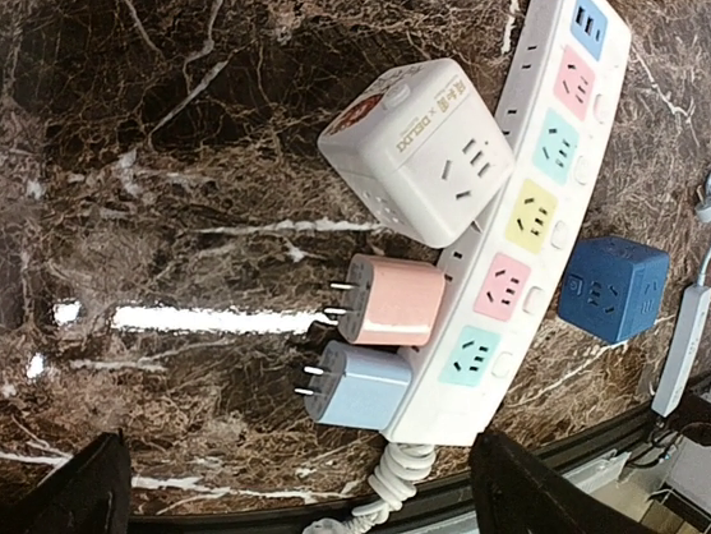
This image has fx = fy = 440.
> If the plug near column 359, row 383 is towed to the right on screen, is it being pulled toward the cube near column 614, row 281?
yes
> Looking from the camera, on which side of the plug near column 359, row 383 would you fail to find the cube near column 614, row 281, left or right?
left
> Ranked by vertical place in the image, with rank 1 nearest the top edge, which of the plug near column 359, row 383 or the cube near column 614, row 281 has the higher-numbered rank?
the plug
